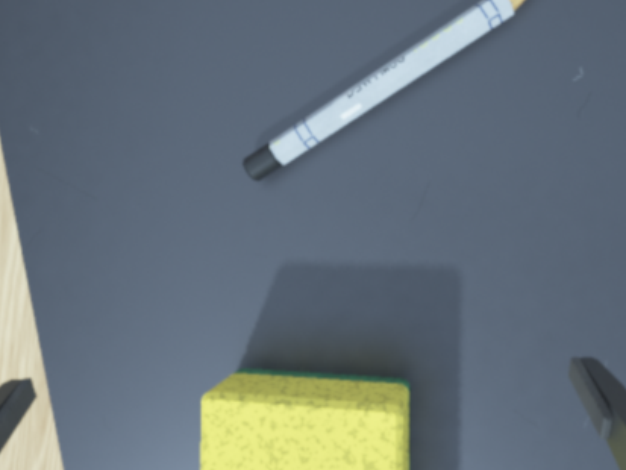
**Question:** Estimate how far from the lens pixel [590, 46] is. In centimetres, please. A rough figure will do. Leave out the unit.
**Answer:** 20

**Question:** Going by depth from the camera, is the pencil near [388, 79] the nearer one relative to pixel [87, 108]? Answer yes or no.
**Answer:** Yes.

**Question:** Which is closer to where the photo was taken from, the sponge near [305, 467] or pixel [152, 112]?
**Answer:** sponge near [305, 467]

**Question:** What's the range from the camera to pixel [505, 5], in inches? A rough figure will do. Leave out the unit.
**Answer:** 8

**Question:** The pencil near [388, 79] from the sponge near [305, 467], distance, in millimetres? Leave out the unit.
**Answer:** 132

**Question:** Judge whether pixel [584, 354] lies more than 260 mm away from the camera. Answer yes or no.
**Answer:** No.

